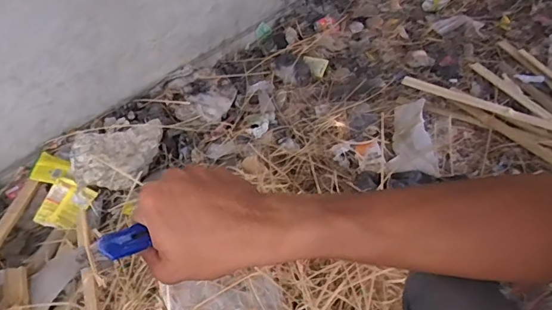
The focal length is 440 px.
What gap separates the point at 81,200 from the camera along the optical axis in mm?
1055

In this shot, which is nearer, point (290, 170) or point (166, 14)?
point (290, 170)

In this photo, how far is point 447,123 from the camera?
1.129 metres

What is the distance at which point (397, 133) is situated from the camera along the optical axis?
1.132 m

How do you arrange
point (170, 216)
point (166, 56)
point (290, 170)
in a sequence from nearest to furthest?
point (170, 216), point (290, 170), point (166, 56)

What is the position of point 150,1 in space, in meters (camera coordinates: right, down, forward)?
(-0.340, -0.416, 1.193)

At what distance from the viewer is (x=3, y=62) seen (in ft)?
3.255

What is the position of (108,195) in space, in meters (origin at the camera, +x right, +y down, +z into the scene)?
(-0.416, 0.100, 1.095)

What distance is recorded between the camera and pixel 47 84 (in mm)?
1095

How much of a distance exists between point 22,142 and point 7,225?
236 mm

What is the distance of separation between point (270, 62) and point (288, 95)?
18.1 cm

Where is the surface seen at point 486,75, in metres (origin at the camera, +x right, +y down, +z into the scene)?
(0.589, -0.222, 1.230)

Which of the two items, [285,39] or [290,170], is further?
[285,39]

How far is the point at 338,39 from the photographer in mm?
1528

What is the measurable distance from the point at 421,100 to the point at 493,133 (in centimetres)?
19.5

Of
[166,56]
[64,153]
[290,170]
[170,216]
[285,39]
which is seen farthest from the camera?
[285,39]

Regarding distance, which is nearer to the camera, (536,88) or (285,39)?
(536,88)

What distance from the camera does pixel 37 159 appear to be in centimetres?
111.9

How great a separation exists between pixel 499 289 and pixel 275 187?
0.637m

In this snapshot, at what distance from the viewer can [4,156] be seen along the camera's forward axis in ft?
3.569

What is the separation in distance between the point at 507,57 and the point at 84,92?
1.211 m

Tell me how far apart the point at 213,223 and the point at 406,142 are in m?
0.884

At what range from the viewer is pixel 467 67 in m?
1.285
